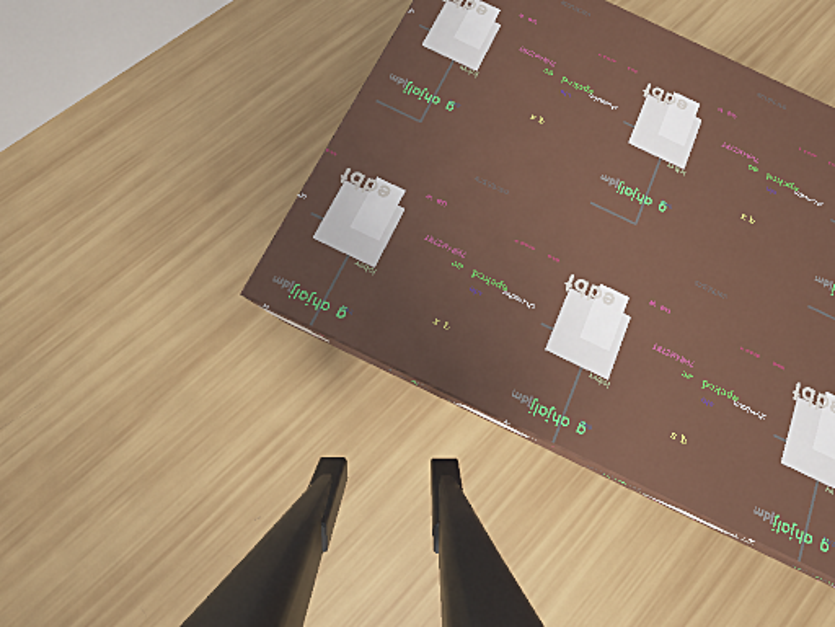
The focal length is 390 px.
What advance is still needed to bring the fingertips level with the box near (589, 255)? -> Roughly 1.1 cm.
The spot at pixel (767, 557): how far in front of the fingers, along the direction the hand points? -> Roughly 2.3 cm.
alignment move for the box near (589, 255)? -> Right 6.5 cm and up 7.0 cm.
